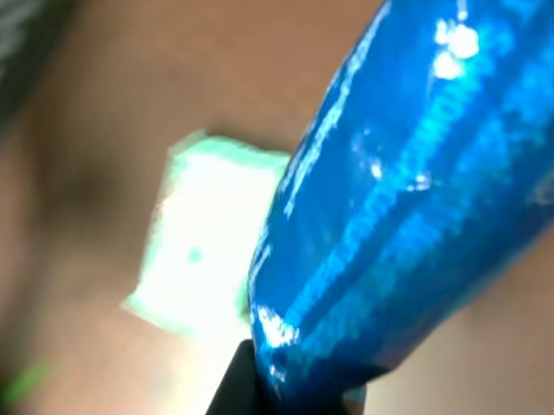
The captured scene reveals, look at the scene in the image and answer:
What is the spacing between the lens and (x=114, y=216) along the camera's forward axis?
1.115ft

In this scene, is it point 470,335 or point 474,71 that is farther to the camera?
point 470,335

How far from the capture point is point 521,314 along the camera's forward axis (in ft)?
0.767

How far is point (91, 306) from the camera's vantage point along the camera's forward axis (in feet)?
1.154

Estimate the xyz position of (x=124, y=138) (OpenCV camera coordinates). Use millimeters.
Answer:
(-120, -54, 333)

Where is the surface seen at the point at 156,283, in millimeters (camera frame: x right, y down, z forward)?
(-82, 52, 286)

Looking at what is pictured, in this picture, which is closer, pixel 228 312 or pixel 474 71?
pixel 474 71

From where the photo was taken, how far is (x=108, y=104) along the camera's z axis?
339mm

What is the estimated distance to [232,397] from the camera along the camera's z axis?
2.66 inches

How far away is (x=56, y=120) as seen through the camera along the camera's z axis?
361 mm

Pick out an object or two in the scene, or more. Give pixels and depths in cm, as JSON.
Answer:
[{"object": "green packet", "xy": [198, 237], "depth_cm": 28.0}]

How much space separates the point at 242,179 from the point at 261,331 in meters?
0.211

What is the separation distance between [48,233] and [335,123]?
1.223ft

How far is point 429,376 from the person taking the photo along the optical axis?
0.252 meters

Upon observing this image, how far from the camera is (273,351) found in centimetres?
7.0

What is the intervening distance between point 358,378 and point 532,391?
0.719ft

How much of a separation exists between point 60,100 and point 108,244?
0.429 ft

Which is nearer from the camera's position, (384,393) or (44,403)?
(384,393)
